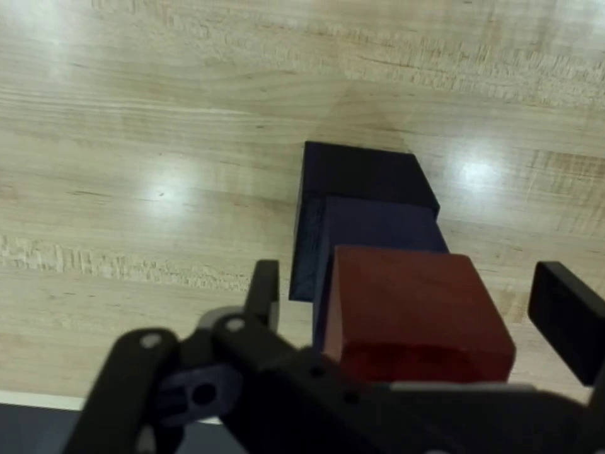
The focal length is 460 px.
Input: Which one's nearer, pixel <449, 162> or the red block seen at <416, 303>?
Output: the red block seen at <416, 303>
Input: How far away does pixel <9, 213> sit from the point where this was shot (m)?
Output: about 0.309 m
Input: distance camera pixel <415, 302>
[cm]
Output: about 14.2 cm
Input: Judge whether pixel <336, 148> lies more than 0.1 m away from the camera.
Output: yes
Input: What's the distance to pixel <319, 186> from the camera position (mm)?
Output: about 217 mm
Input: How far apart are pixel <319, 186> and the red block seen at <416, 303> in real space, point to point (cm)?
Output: about 9.1 cm
